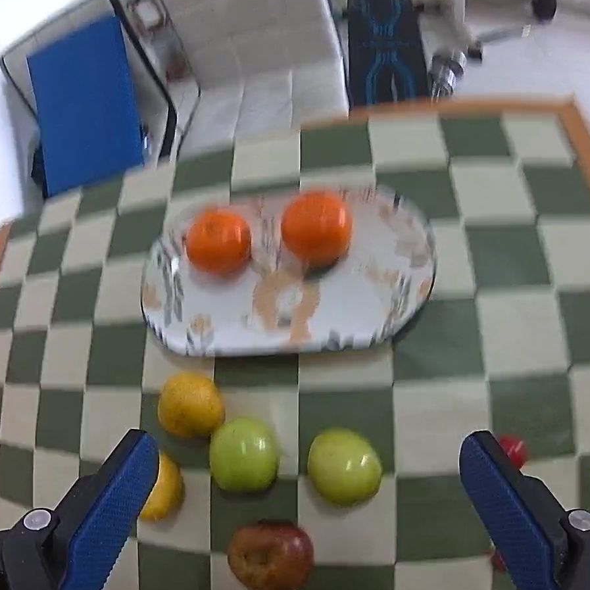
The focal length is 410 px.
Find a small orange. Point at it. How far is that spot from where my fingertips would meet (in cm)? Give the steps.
Where the fingertips would meet: at (309, 434), depth ≈ 12.9 cm
Small orange: at (316, 221), depth ≈ 33.2 cm
Ahead = object depth − fingertip depth = 33.2 − 12.9 = 20.3 cm
Right of the fingertips ≈ 0.7 cm
Down from the fingertips ≈ -12.1 cm
Straight-line distance = √(ahead² + right² + down²) = √(20.3² + 0.7² + (-12.1)²) = 23.6 cm
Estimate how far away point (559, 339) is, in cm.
31.0
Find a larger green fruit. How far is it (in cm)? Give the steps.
Pixel: (344, 471)
Edge pixels: (311, 482), (374, 450)
Apparent size = √((374 − 311)² + (482 − 450)²) = 71 px
Physical size ≈ 5.1 cm
Distance = focal length × physical size ÷ apparent size = 410 × 5.1 ÷ 71 = 29.5 cm
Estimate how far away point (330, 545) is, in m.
0.298
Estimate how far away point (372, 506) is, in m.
0.302
